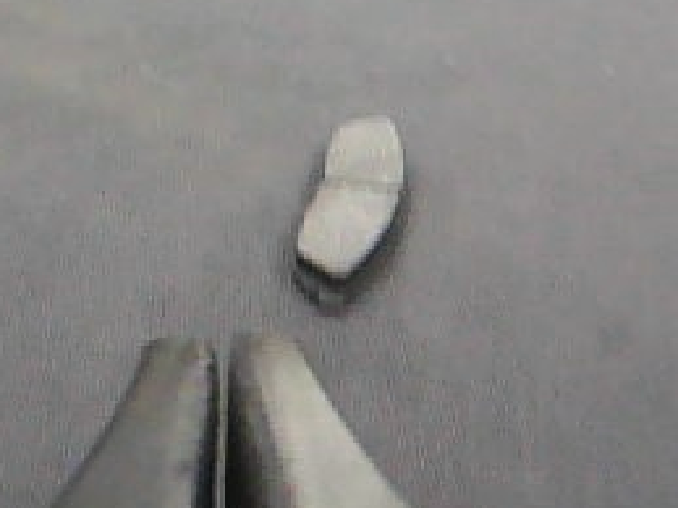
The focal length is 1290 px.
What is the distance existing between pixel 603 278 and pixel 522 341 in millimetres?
48

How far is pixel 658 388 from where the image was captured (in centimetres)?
46.5

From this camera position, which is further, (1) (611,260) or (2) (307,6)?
(2) (307,6)

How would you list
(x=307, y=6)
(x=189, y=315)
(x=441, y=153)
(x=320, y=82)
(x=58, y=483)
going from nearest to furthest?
(x=58, y=483) → (x=189, y=315) → (x=441, y=153) → (x=320, y=82) → (x=307, y=6)

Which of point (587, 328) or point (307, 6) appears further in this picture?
point (307, 6)

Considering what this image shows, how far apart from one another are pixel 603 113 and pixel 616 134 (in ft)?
0.052

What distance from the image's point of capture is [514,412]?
456mm

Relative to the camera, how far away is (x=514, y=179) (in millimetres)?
550

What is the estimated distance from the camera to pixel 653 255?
51.6 cm

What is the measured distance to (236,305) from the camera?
490 mm

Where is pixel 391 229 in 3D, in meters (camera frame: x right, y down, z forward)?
(0.021, -0.010, 0.521)

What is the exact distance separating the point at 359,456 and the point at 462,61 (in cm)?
53.8

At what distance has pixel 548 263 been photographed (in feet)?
1.679

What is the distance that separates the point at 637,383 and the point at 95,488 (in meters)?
0.395

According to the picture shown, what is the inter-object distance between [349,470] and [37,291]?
1.362 ft

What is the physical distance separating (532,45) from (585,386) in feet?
0.716

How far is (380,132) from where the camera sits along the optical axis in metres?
0.552

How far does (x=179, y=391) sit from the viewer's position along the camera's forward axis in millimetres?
106

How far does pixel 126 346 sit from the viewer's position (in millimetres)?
473

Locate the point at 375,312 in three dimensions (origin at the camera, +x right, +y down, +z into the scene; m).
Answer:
(0.013, 0.022, 0.489)

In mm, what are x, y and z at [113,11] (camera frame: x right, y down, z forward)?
(-116, -125, 651)

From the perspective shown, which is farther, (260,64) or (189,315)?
(260,64)

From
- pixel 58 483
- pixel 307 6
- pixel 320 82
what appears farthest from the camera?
pixel 307 6
